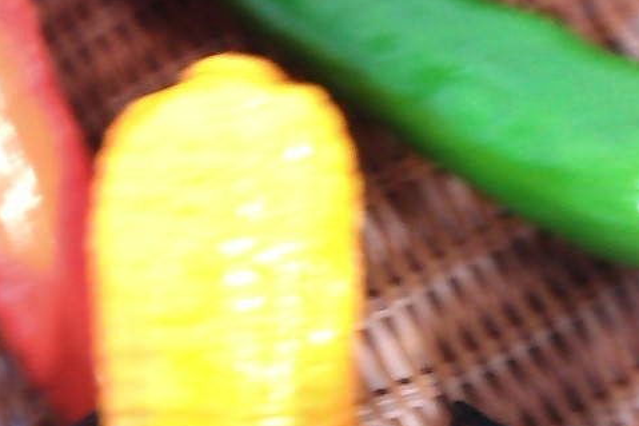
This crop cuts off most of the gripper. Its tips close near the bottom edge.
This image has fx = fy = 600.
- What's the forward offset of the brown wicker basket at x=576, y=349 from the fingertips along the tool axis? Give it in centimetres.
- Approximately 1.4 centimetres.
- In this wrist-cam shot, should you move up or down to point straight at the corn at x=224, y=234?
- The gripper should go up.
- What is the depth value of the corn at x=224, y=234? Give it in centimetres.
- Roughly 9.5 centimetres.
- How should the jaws travel relative to themselves to get to the long green pepper at x=580, y=135? Give it in centimetres.
- 4.8 centimetres right, 5.7 centimetres up and 0.2 centimetres back in the gripper frame.
- What vertical offset, in the gripper frame, lies between the brown wicker basket at x=576, y=349 and the gripper's approach axis? Give it in centimetres.
- Go 0.9 centimetres up.
- What side-to-side motion aligns the claw with the brown wicker basket at x=576, y=349? Give it in centimetres.
- 6.3 centimetres right to line up with the brown wicker basket at x=576, y=349.
